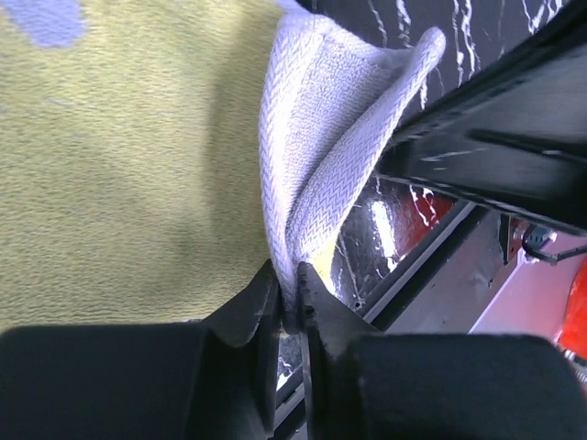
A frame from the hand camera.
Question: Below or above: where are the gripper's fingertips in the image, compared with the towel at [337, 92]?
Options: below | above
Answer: below

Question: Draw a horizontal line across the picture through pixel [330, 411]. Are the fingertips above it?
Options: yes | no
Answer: yes

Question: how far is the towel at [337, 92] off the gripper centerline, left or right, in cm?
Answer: right 1.8 cm

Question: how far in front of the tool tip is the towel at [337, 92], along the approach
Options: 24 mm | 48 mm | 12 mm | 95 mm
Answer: 48 mm

